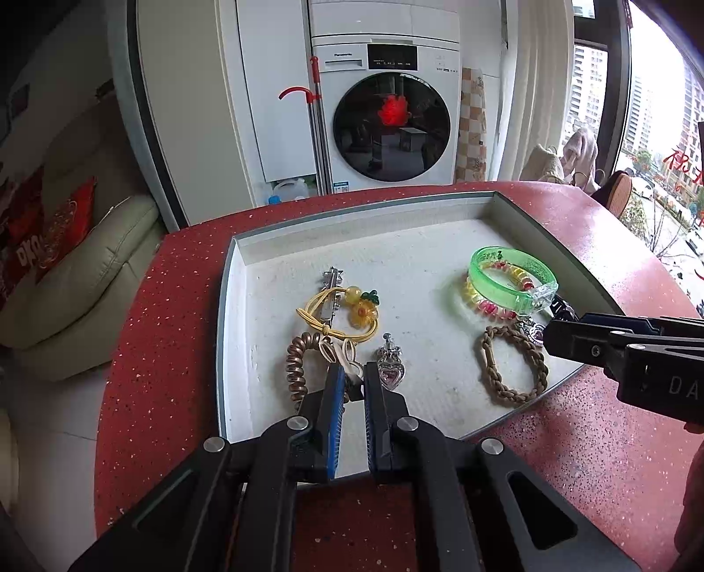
Operator: Please report the distance between the lens and the surface at [282, 205]. Report lengths in millimeters. Leave out the unit.
Robot: 331
Operator: Is the washing machine at [387, 110] nearer than 1500 mm to the camera or not? Reply YES or NO.
Robot: YES
Operator: Between the pink heart pendant at [390, 374] and the white tray at [238, 273], how far is it? Report lengths in millimeters. Leave out the unit.
Robot: 152
Operator: what is distance of the white tray at [238, 273] to the camera
Report lengths in millimeters. Leave out the unit.
Robot: 218
Operator: Which is the far one, the surface at [344, 441] or the pink heart pendant at [390, 374]?
Robot: pink heart pendant at [390, 374]
Operator: Estimate the real-world distance between the silver star clip at [332, 282] and the surface at [154, 138]. Report lengths in millimeters. Leave out the unit.
Robot: 831
